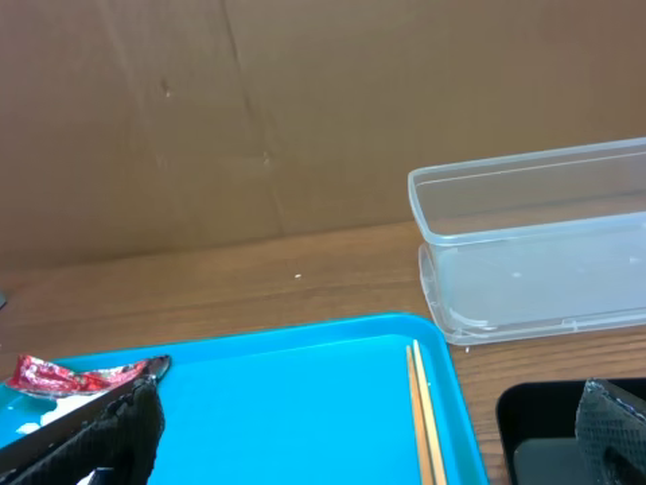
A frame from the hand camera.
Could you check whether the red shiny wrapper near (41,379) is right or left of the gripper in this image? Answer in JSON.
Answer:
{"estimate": "left"}
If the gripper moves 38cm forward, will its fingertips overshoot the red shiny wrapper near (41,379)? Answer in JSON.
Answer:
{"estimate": true}
